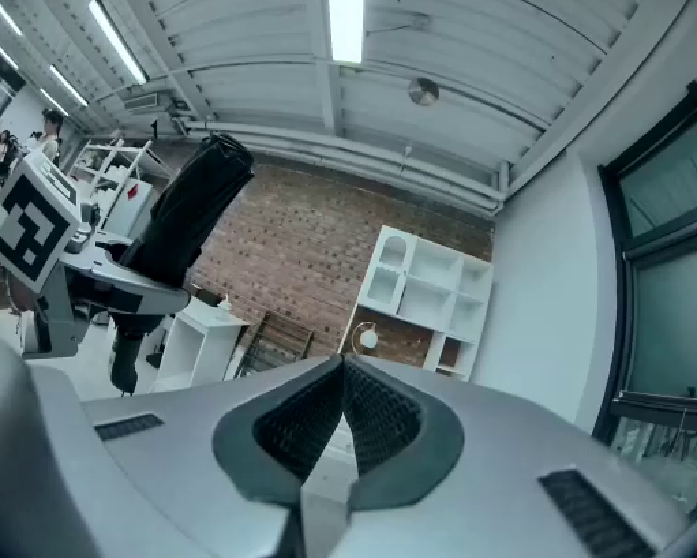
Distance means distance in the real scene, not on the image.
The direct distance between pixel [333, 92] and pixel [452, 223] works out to 1.58 m.
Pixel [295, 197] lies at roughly 1.91 m from the camera.
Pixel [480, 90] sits 0.96 m from the camera.
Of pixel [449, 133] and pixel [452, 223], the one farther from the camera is pixel [452, 223].
